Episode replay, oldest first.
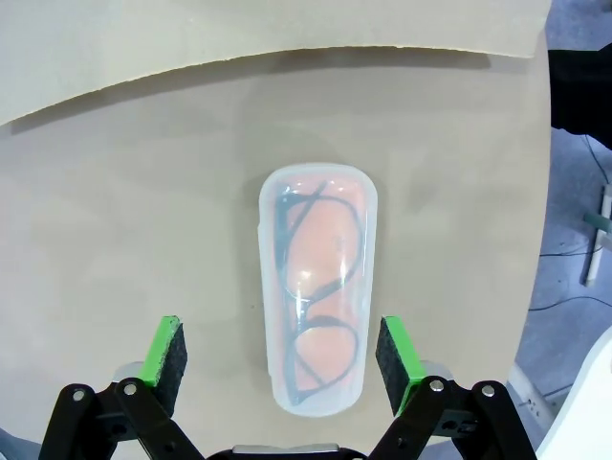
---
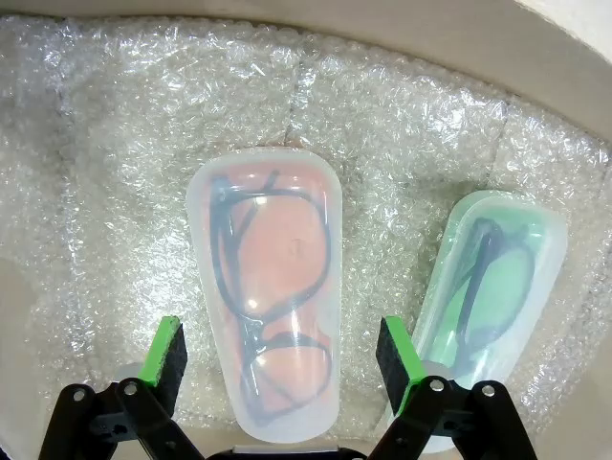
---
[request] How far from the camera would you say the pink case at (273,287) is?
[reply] Around 16 centimetres
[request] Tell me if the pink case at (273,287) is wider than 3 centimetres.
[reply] Yes
